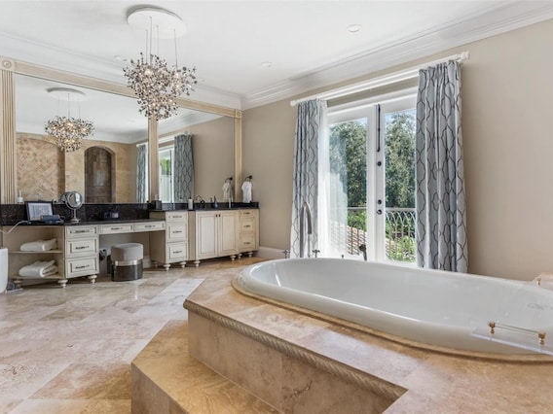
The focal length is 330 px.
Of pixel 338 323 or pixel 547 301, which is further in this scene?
pixel 547 301

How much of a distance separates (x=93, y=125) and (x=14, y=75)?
2.98 feet

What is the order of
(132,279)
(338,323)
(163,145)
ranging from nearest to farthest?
(338,323) < (132,279) < (163,145)

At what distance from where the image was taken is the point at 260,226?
18.1 feet

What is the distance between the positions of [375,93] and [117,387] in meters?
3.77

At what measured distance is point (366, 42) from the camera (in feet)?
12.0

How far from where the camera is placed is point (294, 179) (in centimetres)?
469

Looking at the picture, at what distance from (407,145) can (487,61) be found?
104cm

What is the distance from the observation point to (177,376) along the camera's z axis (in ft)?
4.88

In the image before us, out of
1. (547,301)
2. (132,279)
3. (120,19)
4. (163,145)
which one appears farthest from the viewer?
(163,145)

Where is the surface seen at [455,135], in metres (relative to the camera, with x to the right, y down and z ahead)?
(1.69, -0.68, 3.12)

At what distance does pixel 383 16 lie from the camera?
3113 millimetres

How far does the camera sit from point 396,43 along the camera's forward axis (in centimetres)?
358

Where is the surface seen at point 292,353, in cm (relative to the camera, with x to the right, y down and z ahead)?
(6, 52, 117)

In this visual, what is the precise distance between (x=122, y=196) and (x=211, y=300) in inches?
132

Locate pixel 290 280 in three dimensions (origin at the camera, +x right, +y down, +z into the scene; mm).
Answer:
(113, 590, 2639)

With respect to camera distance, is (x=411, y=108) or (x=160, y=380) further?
(x=411, y=108)

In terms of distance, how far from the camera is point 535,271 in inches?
111

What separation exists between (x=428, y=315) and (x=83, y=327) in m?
2.52

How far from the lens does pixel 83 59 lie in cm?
398

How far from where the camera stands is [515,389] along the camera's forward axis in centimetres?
90

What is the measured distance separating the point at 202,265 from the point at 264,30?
10.6 ft

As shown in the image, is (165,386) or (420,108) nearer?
(165,386)
